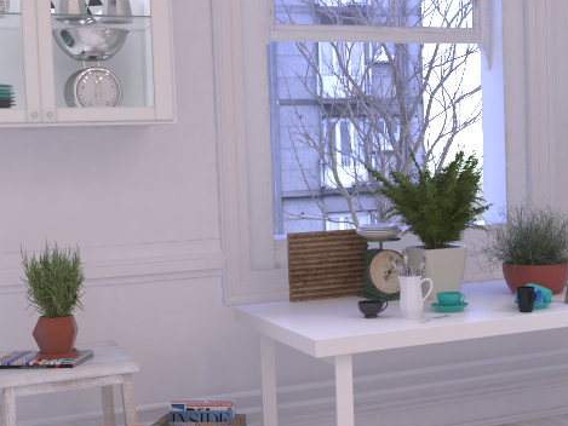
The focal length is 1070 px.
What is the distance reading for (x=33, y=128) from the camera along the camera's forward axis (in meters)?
3.65

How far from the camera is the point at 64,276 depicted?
3191mm

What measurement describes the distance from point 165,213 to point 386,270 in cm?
81

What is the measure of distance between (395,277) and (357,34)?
3.55ft

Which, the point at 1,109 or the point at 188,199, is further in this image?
the point at 188,199

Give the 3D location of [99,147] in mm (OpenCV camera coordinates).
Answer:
(-625, -226, 3751)

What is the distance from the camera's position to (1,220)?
3.65 meters

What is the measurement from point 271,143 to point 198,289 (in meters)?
3.70

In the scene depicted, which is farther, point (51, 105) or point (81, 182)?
point (81, 182)

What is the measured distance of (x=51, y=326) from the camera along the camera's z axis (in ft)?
10.5

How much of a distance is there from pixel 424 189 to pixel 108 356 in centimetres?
112

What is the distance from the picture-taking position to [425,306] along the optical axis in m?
3.46

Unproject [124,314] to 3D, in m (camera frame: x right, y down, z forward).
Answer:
(-0.55, 0.35, 3.81)

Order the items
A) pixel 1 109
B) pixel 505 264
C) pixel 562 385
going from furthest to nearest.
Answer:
pixel 562 385 → pixel 505 264 → pixel 1 109

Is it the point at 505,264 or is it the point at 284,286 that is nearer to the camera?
the point at 505,264

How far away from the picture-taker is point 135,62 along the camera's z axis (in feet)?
11.1

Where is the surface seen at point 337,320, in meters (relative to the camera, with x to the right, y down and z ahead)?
(0.16, 0.33, 3.27)

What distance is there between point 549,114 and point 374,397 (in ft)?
4.49

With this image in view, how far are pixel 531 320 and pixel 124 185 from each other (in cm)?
148

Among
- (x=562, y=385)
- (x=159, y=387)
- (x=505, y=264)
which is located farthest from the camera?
(x=562, y=385)

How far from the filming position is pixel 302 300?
370 centimetres

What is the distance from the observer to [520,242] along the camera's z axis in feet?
12.2

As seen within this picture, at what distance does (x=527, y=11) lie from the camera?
433 centimetres
